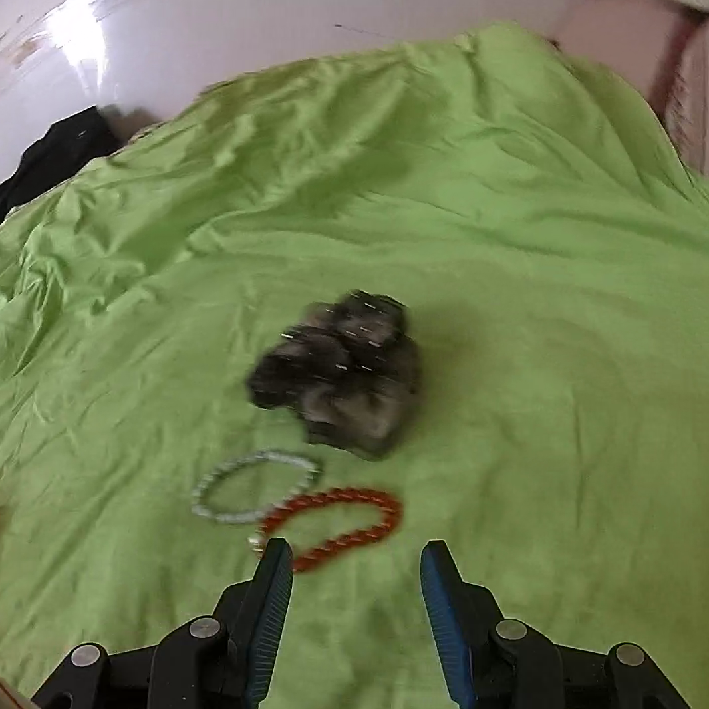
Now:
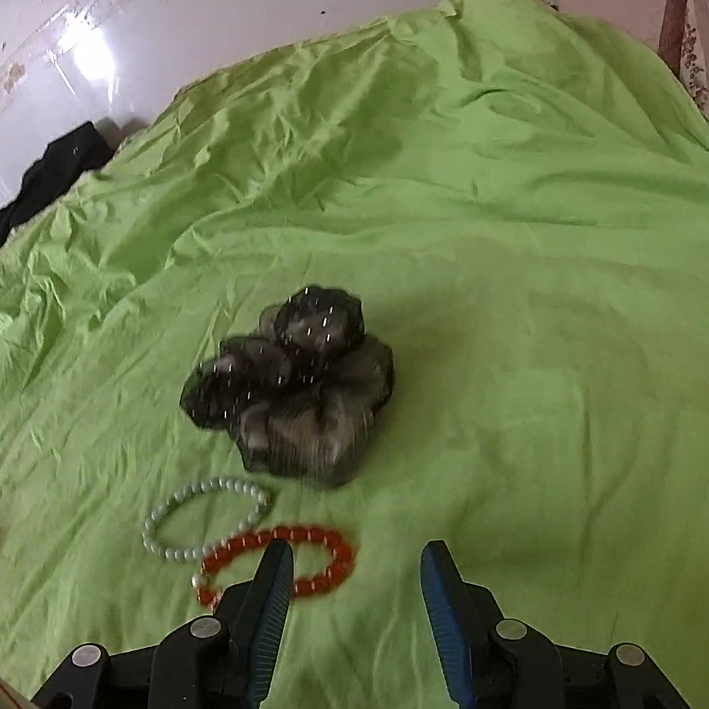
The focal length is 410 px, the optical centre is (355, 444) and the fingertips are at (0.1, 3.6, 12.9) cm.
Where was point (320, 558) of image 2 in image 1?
[372, 514]
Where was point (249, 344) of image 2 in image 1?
[311, 336]
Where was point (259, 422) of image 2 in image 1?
[322, 401]
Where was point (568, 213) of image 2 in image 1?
[559, 245]
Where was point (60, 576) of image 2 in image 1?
[92, 549]
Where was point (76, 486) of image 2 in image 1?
[101, 462]
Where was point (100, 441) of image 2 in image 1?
[127, 419]
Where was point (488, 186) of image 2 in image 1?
[490, 215]
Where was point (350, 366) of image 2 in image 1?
[394, 359]
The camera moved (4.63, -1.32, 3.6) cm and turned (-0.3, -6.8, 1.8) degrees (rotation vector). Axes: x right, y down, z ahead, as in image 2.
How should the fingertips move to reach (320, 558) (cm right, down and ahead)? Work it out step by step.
Match in image 1: (372, 514)
Lens distortion: small
With the camera's turn undone = (372, 514) rotated by (0.3, 6.8, -1.8) degrees = (423, 511)
Disparity in x = 423 − 320 = 103 px
Pixels from centre = 423 − 355 = 68 px
Depth = (focal length × move right − pixels from centre × move ahead) / disparity = (410 × 4.63 − 68 × 3.6) / 103 = (1898.3 − 244.8) / 103 = 1653.5 / 103 = 16.1 cm
Right of the camera = (x − centre x) × depth / focal length = (320 − 355) × 16.1 / 410 = -1.4 cm
Down from the camera = (y − centre y) × depth / focal length = (558 − 444) × 16.1 / 410 = 4.5 cm
Offset = (right, down, depth) − fingertips = (-1.4, 4.5, 16.1) − (0.1, 3.6, 12.9) = (-1.5, 0.9, 3.2) cm
Between the fingers? no
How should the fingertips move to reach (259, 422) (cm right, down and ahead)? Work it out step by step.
Match in image 1: (322, 401)
Lens distortion: small
With the camera's turn undone = (322, 401) rotated by (0.3, 6.8, -1.8) degrees = (369, 399)
Disparity in x = 369 − 259 = 110 px
Pixels from centre = 369 − 355 = 14 px
Depth = (focal length × move right − pixels from centre × move ahead) / disparity = (410 × 4.63 − 14 × 3.6) / 110 = (1898.3 − 50.4) / 110 = 1847.9 / 110 = 16.8 cm
Right of the camera = (x − centre x) × depth / focal length = (259 − 355) × 16.8 / 410 = -3.9 cm
Down from the camera = (y − centre y) × depth / focal length = (422 − 444) × 16.8 / 410 = -0.9 cm
Offset = (right, down, depth) − fingertips = (-3.9, -0.9, 16.8) − (0.1, 3.6, 12.9) = (-4.0, -4.5, 3.9) cm
Between the fingers? no
